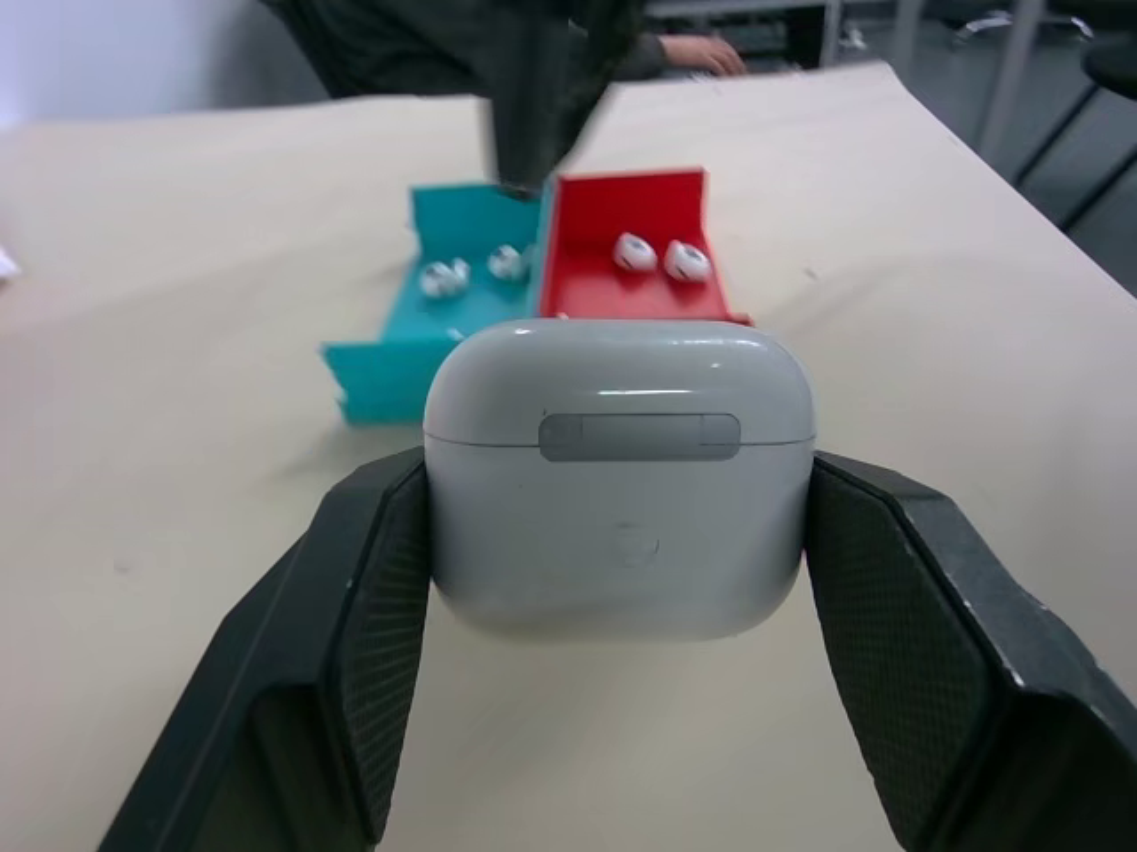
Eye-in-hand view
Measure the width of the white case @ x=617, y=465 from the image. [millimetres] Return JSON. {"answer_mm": 50}
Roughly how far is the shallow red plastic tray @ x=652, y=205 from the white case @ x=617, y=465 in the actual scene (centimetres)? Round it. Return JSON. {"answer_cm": 31}
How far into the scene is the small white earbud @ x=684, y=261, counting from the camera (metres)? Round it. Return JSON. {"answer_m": 0.34}
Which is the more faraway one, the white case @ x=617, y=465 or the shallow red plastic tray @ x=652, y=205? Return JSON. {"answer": "shallow red plastic tray"}
